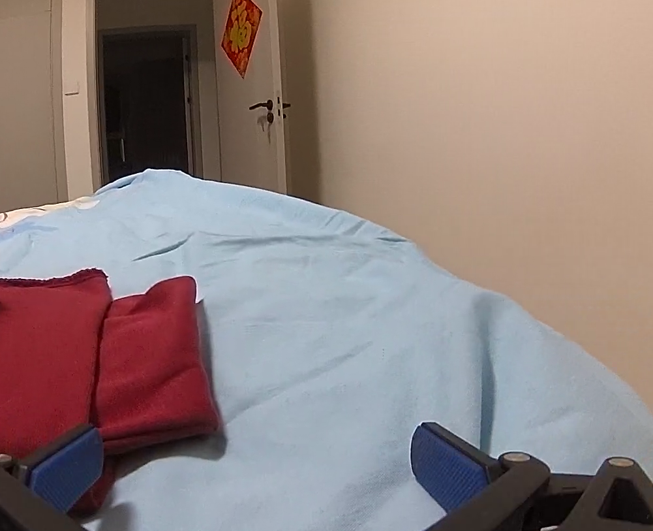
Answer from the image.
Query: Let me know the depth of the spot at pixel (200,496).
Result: 5 inches
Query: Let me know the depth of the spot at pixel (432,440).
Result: 5 inches
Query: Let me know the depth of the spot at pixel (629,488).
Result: 3 inches
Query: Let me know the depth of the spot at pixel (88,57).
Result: 104 inches
